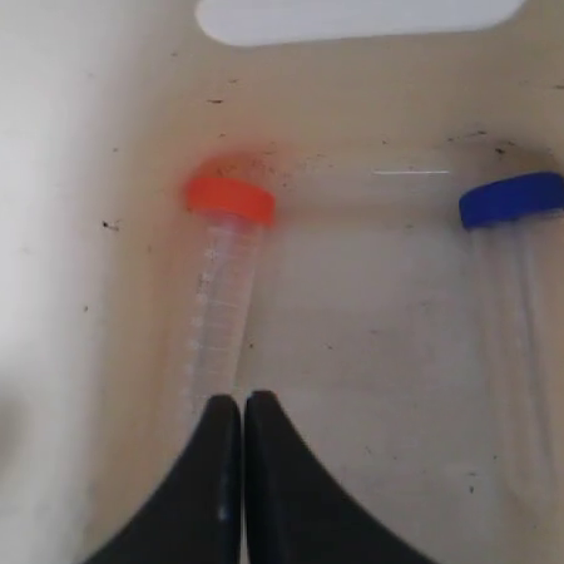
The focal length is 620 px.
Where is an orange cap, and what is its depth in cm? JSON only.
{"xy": [208, 193], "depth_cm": 23.4}
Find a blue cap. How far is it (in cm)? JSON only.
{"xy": [509, 199], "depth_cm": 20.5}
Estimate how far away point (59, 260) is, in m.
0.179
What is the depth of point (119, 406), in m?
0.219
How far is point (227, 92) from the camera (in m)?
0.197
